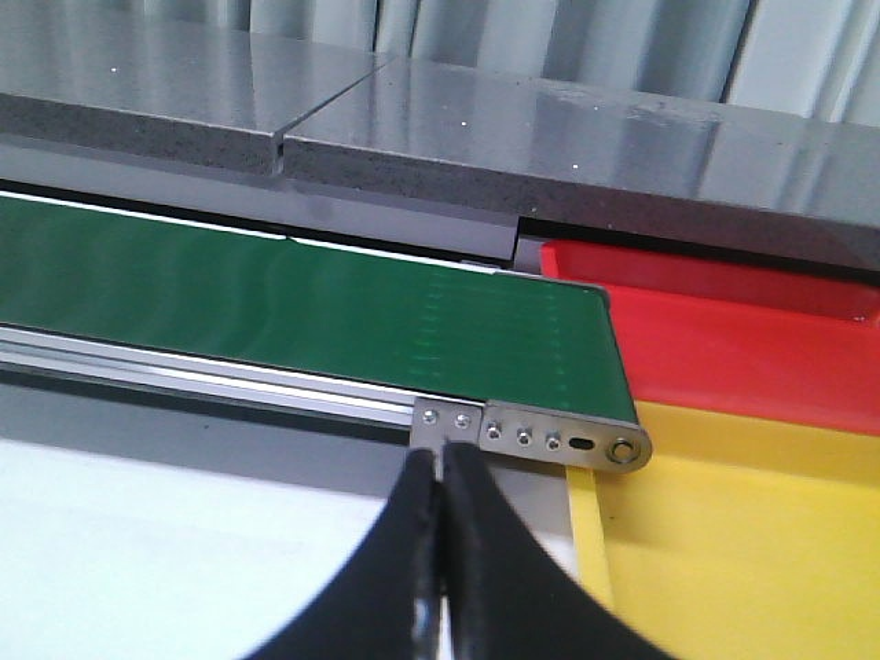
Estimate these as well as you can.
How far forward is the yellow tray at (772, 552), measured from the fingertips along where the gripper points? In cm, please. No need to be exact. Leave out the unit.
19
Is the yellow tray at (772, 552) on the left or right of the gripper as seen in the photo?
right
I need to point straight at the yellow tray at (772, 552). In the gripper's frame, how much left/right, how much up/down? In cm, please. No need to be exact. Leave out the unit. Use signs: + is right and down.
[17, 17]
